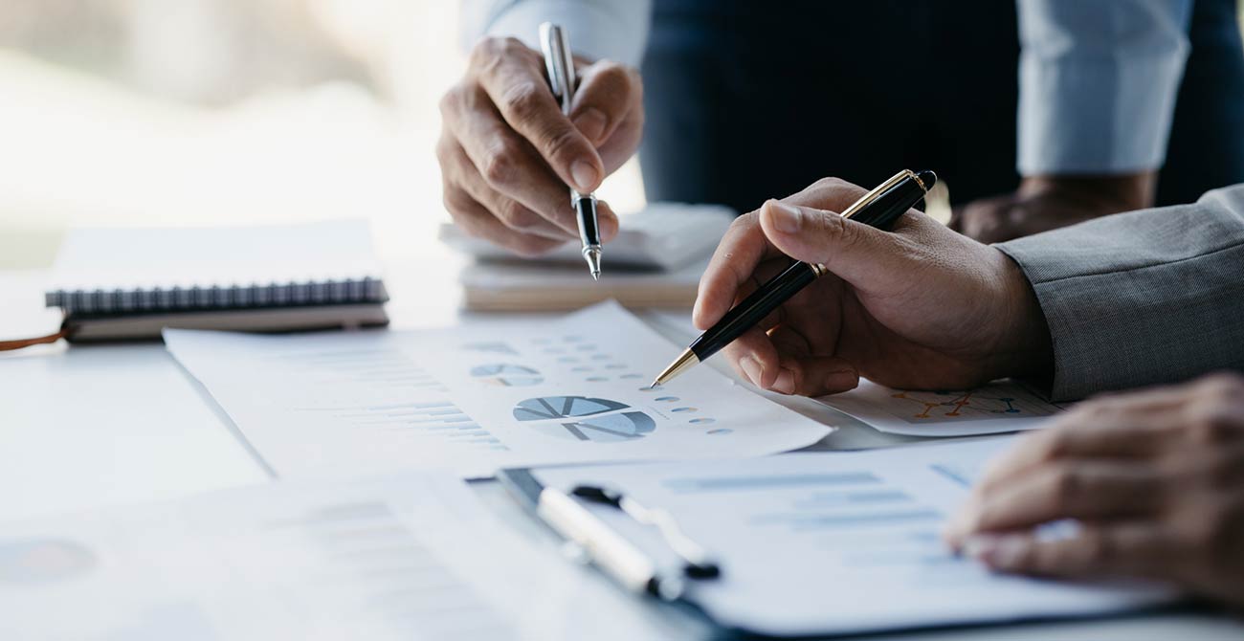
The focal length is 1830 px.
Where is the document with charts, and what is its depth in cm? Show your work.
Location: (477, 397)
Edge pixels: (169, 347), (826, 427)
Size in the image = sqrt((826 - 169)^2 + (427 - 347)^2) = 662 px
Actual size ≈ 27.5 cm
Distance from the camera = focal length * actual size / size in the image = 1830 * 27.5 / 662 = 76.0 cm
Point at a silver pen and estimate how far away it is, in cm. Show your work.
Location: (565, 98)
Edge pixels: (550, 23), (597, 279)
Size in the image = sqrt((597 - 550)^2 + (279 - 23)^2) = 260 px
Actual size ≈ 13.2 cm
Distance from the camera = focal length * actual size / size in the image = 1830 * 13.2 / 260 = 92.9 cm
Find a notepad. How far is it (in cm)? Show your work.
Location: (216, 277)
Edge pixels: (48, 288), (381, 273)
Size in the image = sqrt((381 - 48)^2 + (288 - 273)^2) = 333 px
Actual size ≈ 16.7 cm
Distance from the camera = focal length * actual size / size in the image = 1830 * 16.7 / 333 = 91.8 cm
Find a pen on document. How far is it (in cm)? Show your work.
Location: (801, 272)
Edge pixels: (652, 386), (931, 172)
Size in the image = sqrt((931 - 652)^2 + (386 - 172)^2) = 352 px
Actual size ≈ 14.5 cm
Distance from the camera = focal length * actual size / size in the image = 1830 * 14.5 / 352 = 75.4 cm
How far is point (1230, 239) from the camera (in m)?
0.77
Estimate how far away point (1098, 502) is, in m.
0.56
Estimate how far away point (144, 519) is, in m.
0.62
